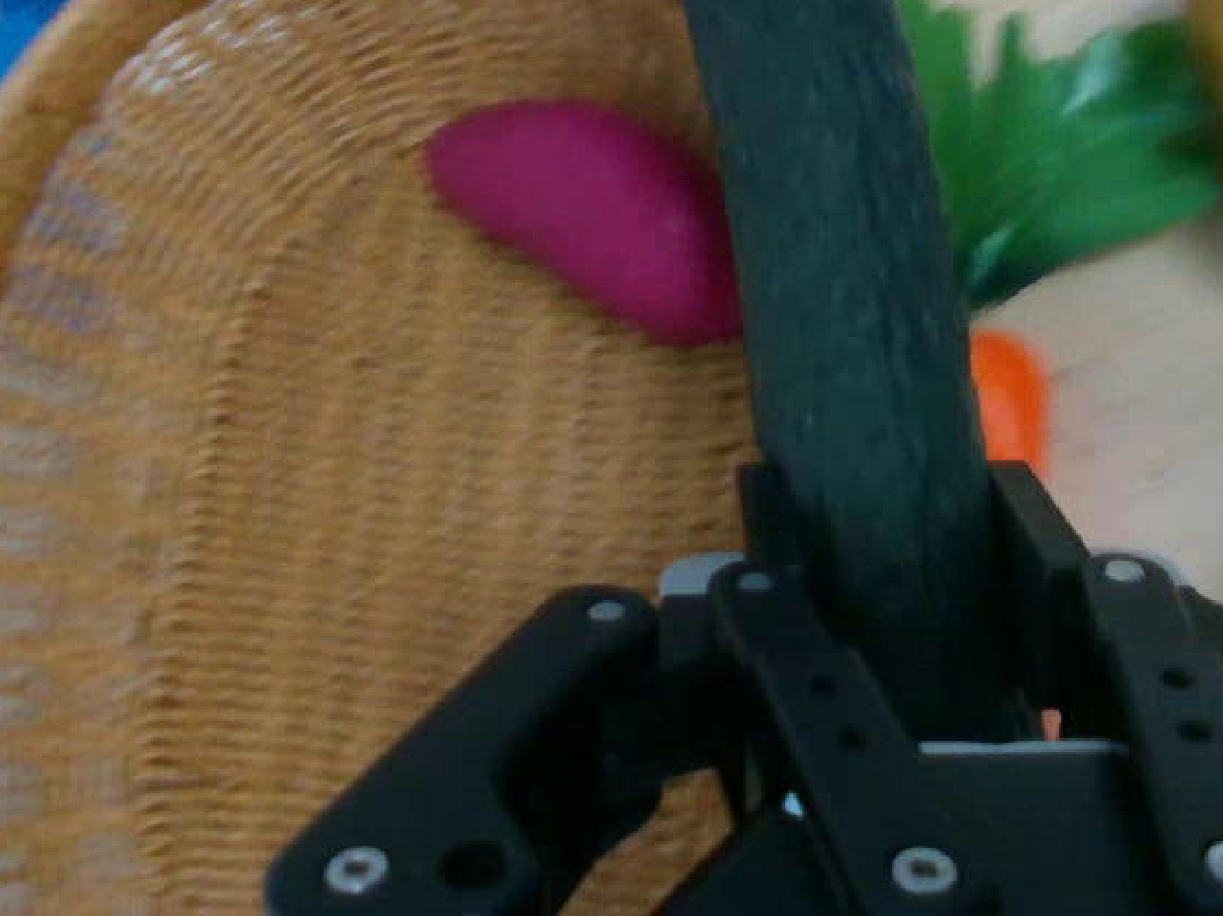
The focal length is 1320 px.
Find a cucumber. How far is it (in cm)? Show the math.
Location: (831, 261)
Edges: (743, 316), (954, 276)
Size in pixels = √((954 - 743)² + (316 - 276)²) = 215 px
Actual size ≈ 2.9 cm
Distance = focal length × actual size / size in pixels = 1320 × 2.9 / 215 = 17.8 cm
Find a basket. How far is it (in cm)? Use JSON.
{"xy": [255, 500], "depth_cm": 38.1}
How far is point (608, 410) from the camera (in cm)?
35.5
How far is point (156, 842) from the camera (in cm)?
36.2
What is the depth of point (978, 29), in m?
0.36
